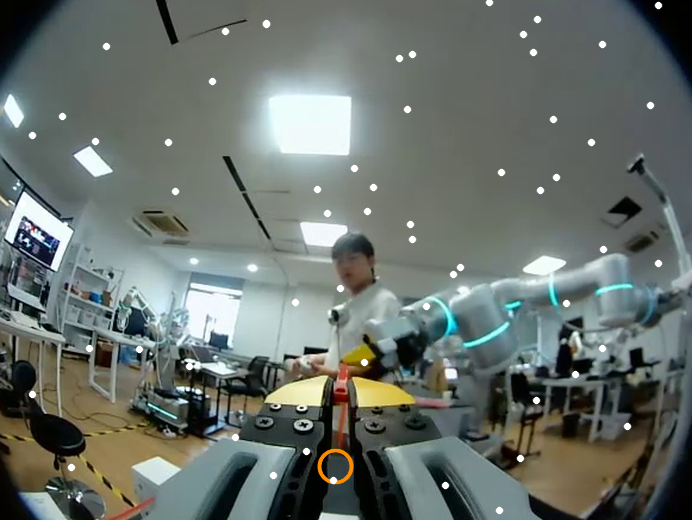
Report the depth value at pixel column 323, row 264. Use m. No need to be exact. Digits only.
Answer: 4.2
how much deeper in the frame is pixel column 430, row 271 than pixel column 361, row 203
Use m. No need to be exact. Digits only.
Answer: 1.5
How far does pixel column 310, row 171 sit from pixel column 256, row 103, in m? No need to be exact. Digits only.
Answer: 0.9
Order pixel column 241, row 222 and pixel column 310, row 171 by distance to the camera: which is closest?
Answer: pixel column 310, row 171
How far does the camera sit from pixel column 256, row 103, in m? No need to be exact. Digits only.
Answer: 1.5
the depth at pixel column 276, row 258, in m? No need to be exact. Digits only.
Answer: 4.1
